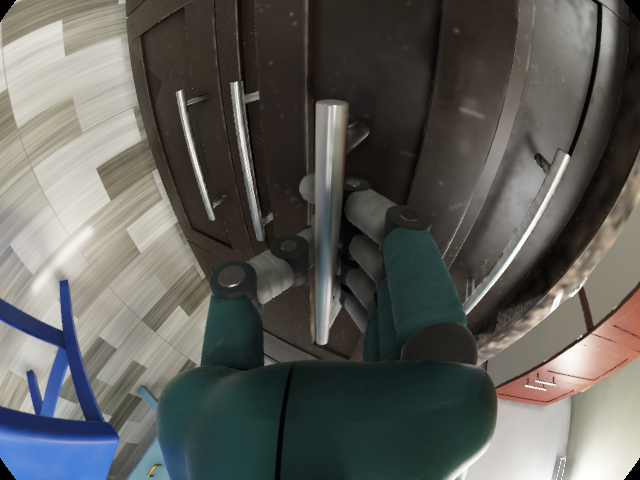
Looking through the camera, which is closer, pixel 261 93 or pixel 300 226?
pixel 261 93

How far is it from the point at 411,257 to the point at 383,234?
0.078 ft

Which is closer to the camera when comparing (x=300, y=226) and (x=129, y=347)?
(x=300, y=226)

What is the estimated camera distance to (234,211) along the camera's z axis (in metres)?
0.37

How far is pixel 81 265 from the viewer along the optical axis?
1.248 ft

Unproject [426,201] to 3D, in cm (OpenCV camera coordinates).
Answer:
(5.9, -2.1, 11.8)

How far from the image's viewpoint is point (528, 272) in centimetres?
18.8

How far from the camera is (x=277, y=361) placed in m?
1.06

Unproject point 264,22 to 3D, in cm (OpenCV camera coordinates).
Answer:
(-3.1, -12.0, 8.6)

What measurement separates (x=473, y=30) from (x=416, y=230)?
9.1 centimetres

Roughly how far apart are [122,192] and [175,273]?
0.37m

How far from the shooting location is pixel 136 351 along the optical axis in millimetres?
599

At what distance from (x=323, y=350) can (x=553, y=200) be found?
36.3 centimetres

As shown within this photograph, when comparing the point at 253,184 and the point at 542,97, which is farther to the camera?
the point at 253,184

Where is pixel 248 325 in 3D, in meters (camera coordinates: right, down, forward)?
(-0.027, 0.033, 0.082)

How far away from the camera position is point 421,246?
65mm

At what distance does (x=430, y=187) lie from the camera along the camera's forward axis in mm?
112

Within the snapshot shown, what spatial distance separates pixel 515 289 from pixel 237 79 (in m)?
0.41

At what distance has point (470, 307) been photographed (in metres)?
0.21

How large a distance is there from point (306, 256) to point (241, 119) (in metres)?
0.16

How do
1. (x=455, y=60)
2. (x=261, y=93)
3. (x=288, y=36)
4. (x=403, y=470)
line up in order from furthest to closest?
(x=261, y=93)
(x=288, y=36)
(x=455, y=60)
(x=403, y=470)

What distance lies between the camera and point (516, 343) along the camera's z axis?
837 mm

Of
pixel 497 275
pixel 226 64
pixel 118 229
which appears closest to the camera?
pixel 497 275
